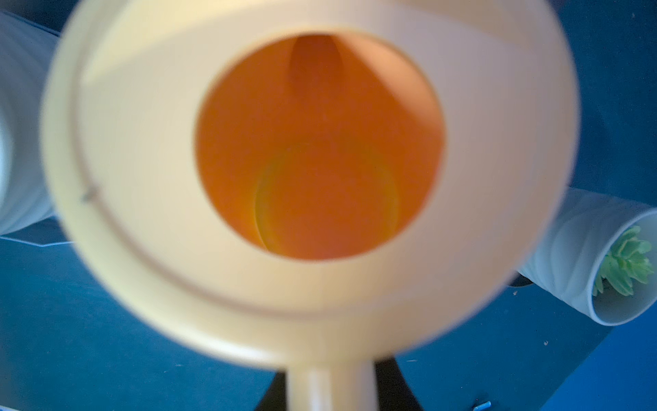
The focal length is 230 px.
**Has the surface at (x=106, y=355) got more than 40 cm of space between it and the camera?**
no

**What's the depth of the surface at (x=72, y=287) in this frame?**
approx. 19.4 cm

**Relative to the camera, is the surface at (x=576, y=223) farther off than the surface at (x=142, y=372)?**
no

**Looking at this photo, what's the depth of the surface at (x=503, y=301)?**
approx. 31.1 cm

